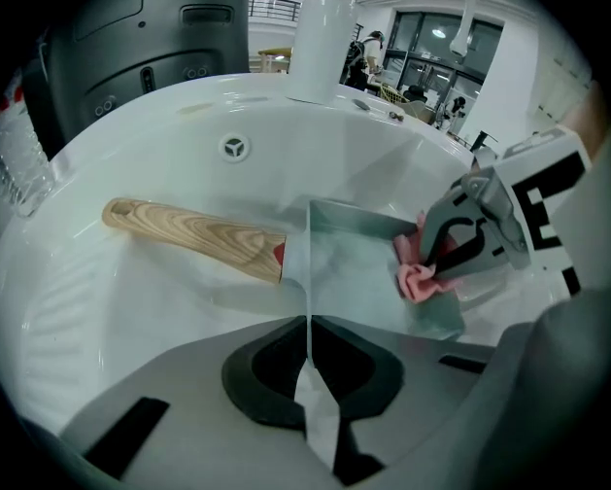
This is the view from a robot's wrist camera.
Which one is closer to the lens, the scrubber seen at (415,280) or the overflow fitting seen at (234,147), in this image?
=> the overflow fitting
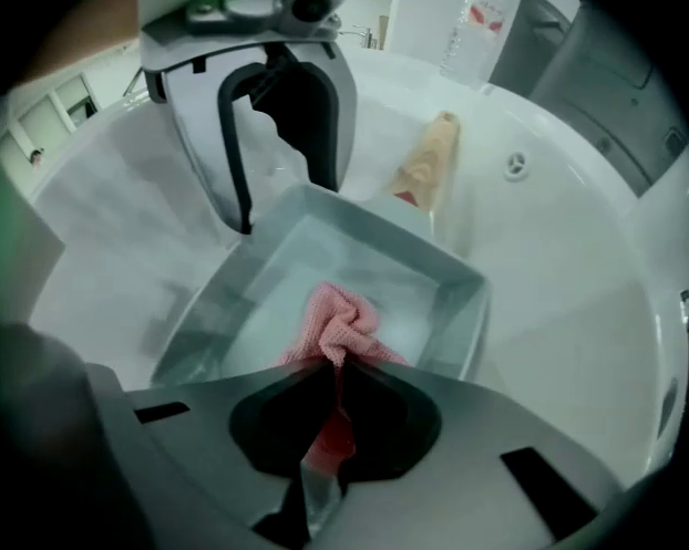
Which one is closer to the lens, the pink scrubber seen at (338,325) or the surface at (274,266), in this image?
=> the pink scrubber seen at (338,325)
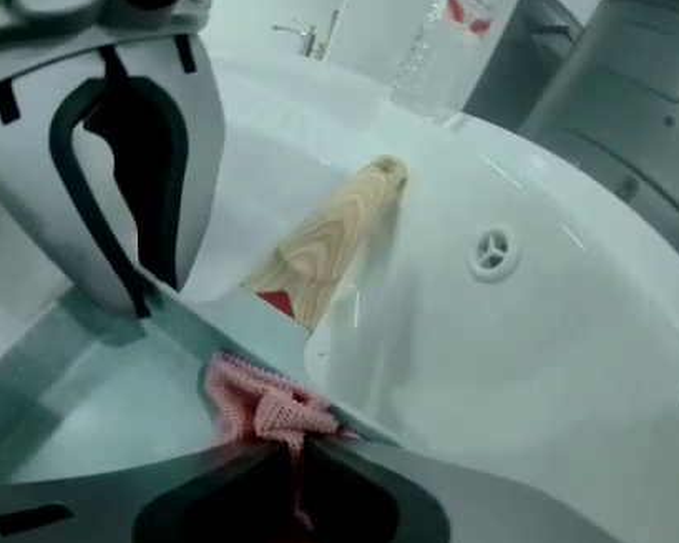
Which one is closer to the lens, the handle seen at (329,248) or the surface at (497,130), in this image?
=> the handle seen at (329,248)
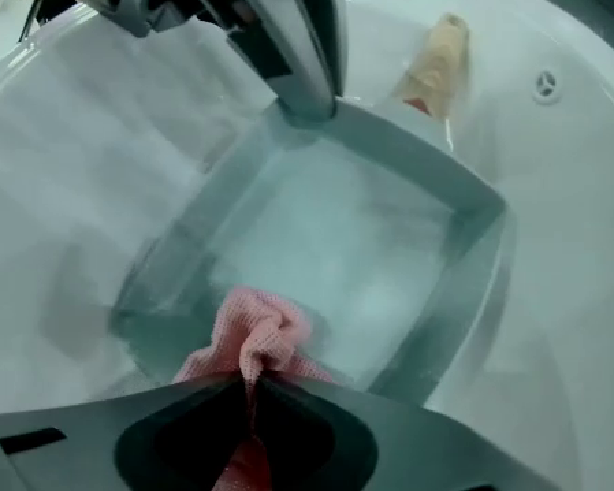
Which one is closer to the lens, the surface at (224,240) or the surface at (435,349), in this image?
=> the surface at (435,349)
